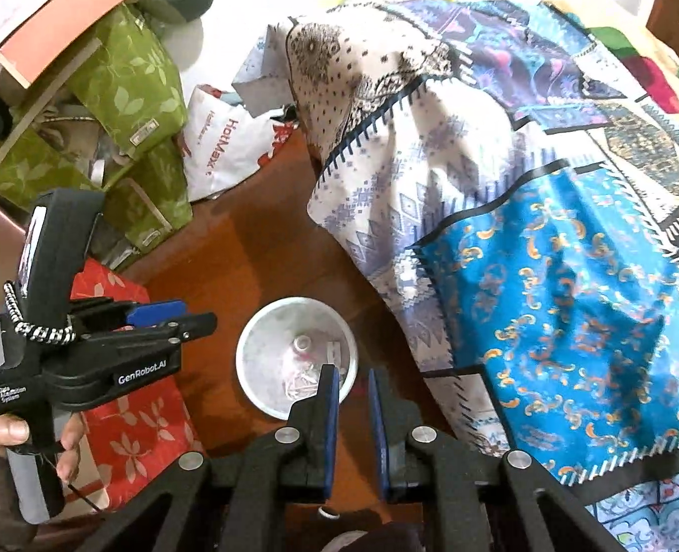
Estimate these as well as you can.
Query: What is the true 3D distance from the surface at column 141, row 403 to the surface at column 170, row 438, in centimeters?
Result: 9.0 centimeters.
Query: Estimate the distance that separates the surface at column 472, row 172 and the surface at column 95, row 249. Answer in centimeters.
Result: 93.5 centimeters.
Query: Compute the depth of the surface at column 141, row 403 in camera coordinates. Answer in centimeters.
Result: 46.6 centimeters.
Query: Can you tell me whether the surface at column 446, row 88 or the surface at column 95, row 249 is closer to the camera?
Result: The surface at column 446, row 88.
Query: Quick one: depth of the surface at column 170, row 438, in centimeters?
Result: 48.1 centimeters.
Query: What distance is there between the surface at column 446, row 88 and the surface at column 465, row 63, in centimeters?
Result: 5.1 centimeters.
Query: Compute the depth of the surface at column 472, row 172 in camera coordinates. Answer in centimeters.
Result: 21.5 centimeters.
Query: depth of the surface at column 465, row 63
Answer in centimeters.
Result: 21.1 centimeters.
